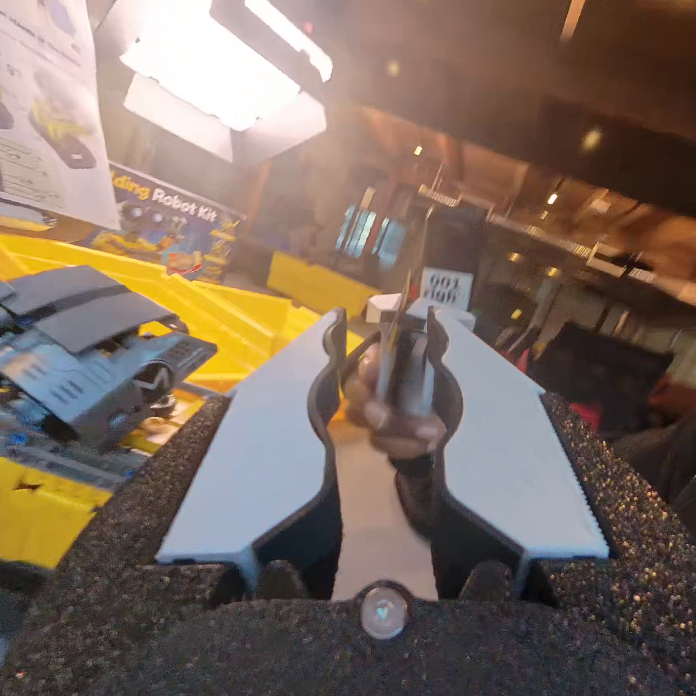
How far away from the viewer does the kit box @ 173,231 sit? Tell me briefly.
About 72.4 cm from the camera.

Determine the additional camera distance of point 330,274 over point 274,483. Tell me briefly.
Estimated 105.9 cm.

Not the pixel distance, the real one: how far is point 274,483 from the kit box @ 173,231? Answer in a sentence.
It's about 73.5 cm.

Estimate depth: point 280,43. Answer in a sentence.
It's 55.7 cm away.

Point 643,56 closer than point 162,187? Write 1 for yes and 0 for no.
0

Give the depth of point 86,161 relative to the camera. Tell me briefly.
40.3 cm, roughly.

